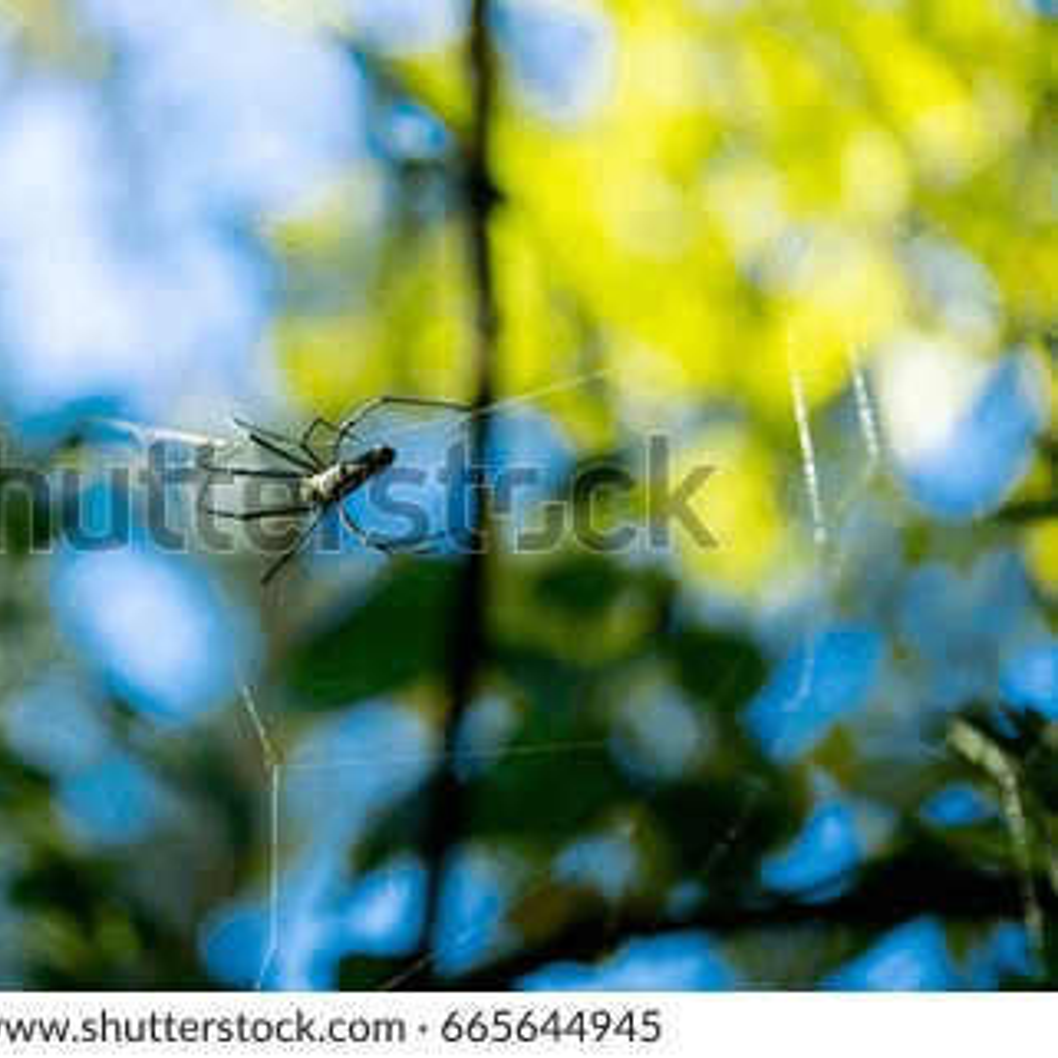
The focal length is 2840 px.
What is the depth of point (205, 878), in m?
1.07
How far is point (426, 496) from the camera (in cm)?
109.5
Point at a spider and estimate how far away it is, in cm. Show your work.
Pixel: (324, 476)
Edge pixels: (199, 505), (469, 410)
Apparent size = √((469 − 199)² + (505 − 410)²) = 286 px
Actual size ≈ 11.0 cm
Distance from the camera = focal length × actual size / apparent size = 2840 × 11.0 / 286 = 109.2 cm
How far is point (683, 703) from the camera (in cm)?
105.4
